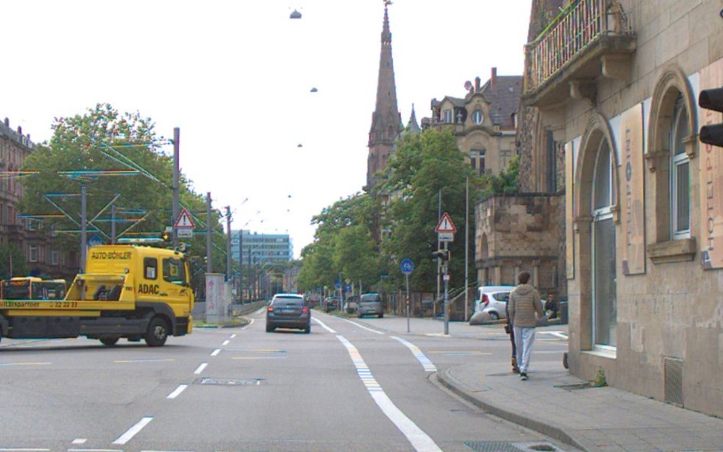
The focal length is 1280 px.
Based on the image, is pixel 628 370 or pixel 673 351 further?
pixel 628 370

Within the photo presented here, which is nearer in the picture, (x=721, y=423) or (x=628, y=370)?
(x=721, y=423)

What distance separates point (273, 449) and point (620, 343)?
26.4ft

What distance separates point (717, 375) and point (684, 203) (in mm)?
2940

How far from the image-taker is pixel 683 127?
16953 mm

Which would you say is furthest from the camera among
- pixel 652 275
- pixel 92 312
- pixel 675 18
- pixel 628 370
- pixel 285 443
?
pixel 92 312

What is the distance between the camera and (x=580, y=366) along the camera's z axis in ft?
70.0

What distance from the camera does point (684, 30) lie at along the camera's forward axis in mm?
15796

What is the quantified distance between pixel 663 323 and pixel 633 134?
2780mm

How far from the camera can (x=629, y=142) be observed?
1816 centimetres

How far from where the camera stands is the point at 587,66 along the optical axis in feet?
62.5

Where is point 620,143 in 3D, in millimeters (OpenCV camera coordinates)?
(3722, -1123, 18597)

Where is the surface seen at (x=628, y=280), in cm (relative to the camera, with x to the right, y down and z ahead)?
(379, 75, 1834)

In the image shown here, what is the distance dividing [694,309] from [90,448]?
7492 mm

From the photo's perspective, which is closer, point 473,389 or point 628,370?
point 628,370

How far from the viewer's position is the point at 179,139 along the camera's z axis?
5048 centimetres

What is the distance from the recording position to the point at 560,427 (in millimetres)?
13926

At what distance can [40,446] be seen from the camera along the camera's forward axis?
39.7 feet

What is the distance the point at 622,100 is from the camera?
61.3 feet

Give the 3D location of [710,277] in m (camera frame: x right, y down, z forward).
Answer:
(4.01, 0.57, 14.81)

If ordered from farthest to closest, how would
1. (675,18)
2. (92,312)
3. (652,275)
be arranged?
(92,312), (652,275), (675,18)

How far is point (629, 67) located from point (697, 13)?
2808 mm

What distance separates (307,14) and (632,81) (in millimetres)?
20262
